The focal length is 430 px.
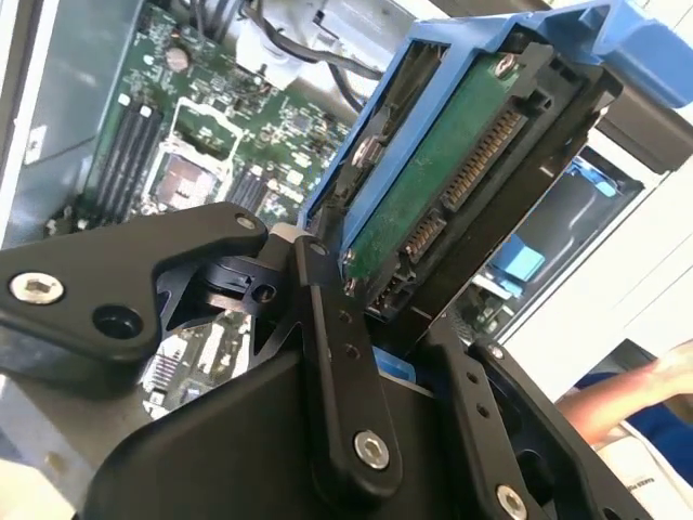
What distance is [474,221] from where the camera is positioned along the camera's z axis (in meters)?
0.10

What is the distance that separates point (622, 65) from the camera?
0.08 m

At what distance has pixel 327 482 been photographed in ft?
0.20

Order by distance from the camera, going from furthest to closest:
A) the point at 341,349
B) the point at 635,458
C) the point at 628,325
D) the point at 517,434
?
the point at 635,458, the point at 628,325, the point at 517,434, the point at 341,349

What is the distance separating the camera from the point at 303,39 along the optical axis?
322 mm

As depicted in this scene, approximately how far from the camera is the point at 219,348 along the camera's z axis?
0.51m

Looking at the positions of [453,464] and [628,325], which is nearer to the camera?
[453,464]

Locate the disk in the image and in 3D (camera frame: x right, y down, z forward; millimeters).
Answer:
(433, 184), at (22, -18, 108)

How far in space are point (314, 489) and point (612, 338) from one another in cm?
70.6

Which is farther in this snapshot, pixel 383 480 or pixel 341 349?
pixel 341 349

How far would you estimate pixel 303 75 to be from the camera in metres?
0.42

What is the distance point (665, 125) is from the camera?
0.948ft

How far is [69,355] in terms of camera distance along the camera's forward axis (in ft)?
0.20

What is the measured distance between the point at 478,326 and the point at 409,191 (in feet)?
1.06

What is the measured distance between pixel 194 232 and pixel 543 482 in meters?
0.10

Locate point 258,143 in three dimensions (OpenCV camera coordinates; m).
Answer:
(-0.089, -0.118, 0.444)

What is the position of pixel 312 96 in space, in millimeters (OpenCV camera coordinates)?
(-33, -163, 435)

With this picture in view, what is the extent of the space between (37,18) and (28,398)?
11.66 inches
